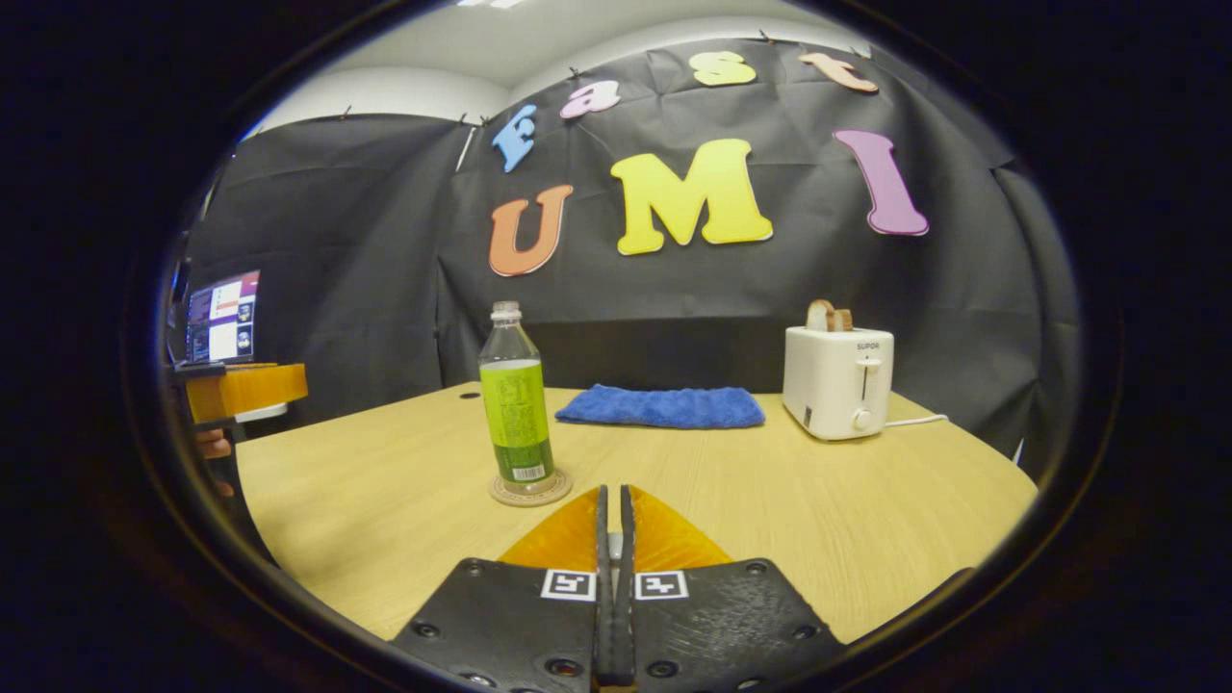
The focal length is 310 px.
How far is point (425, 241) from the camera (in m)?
0.96
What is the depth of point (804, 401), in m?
0.40
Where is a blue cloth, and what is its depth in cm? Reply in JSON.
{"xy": [663, 406], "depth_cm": 51.1}
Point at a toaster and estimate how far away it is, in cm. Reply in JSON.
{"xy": [839, 381], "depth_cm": 31.5}
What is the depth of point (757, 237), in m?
0.54
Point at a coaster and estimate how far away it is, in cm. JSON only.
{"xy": [529, 488], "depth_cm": 26.0}
